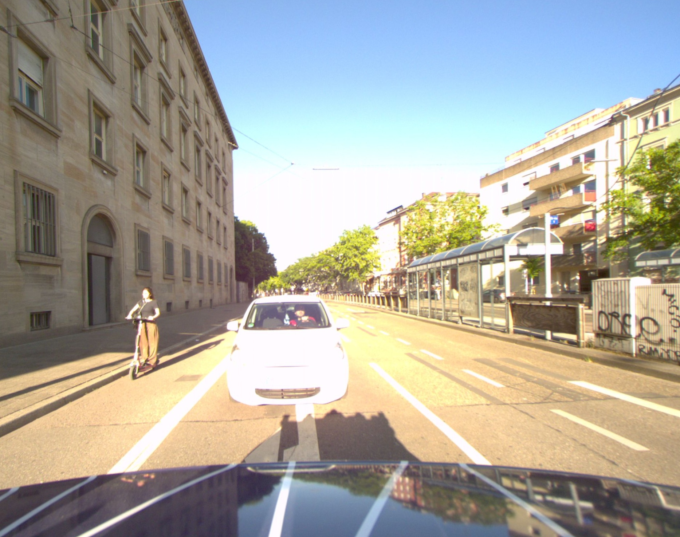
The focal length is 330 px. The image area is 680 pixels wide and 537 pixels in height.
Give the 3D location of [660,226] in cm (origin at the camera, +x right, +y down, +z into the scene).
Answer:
(2114, -260, 2613)

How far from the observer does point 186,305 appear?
21.3m

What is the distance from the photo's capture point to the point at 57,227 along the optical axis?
9374 millimetres

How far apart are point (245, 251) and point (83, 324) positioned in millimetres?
41099

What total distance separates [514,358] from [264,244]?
185 ft

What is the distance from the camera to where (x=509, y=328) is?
10105 millimetres

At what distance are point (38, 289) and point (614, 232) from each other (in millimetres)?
40598

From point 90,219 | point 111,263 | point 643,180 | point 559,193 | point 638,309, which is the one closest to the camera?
point 638,309

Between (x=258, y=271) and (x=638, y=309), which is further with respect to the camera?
(x=258, y=271)

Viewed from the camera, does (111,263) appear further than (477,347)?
Yes

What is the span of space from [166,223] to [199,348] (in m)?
11.7

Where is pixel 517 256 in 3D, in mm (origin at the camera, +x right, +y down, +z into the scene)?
(4870, -277, 10298)

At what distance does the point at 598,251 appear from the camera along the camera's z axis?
112ft

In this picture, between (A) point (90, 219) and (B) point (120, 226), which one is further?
(B) point (120, 226)

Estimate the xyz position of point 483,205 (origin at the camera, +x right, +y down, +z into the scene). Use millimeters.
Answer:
(17872, -7936, 46977)

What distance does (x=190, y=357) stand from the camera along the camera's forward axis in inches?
320

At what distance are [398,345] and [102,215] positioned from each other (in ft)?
39.0

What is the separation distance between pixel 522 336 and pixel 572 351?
2.57m

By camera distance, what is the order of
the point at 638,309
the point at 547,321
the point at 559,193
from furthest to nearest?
the point at 559,193
the point at 547,321
the point at 638,309

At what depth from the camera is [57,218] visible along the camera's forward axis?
9358 mm

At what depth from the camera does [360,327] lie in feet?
48.0

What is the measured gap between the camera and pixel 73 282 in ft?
32.6

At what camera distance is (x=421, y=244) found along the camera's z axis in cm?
4252
